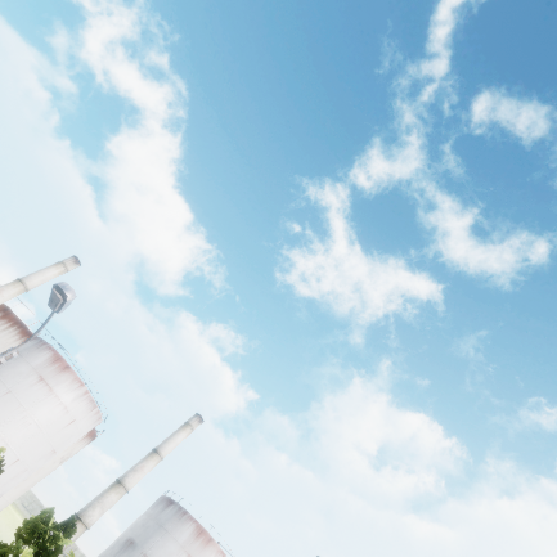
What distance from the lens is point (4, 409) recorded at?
43.4 metres

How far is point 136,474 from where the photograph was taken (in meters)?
46.9

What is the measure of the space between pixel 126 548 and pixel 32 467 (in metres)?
13.4

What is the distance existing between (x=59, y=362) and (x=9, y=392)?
529 cm

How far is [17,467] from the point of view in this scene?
4389cm

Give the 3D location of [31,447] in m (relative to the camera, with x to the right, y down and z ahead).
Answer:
(-25.49, 17.84, 44.40)

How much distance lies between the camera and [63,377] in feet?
154

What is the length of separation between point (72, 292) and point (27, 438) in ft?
141

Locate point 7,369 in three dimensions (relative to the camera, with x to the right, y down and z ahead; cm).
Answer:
(-2854, 1000, 4593)

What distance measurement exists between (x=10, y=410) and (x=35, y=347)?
24.4 ft

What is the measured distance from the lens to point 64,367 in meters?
47.4

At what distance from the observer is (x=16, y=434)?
43313 millimetres

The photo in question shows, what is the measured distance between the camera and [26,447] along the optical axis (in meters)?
44.0

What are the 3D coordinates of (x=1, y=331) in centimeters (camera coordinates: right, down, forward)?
(-5080, 1031, 8073)

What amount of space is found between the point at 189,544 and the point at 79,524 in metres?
11.5

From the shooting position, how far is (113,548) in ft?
149

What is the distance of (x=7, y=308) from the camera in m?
84.0
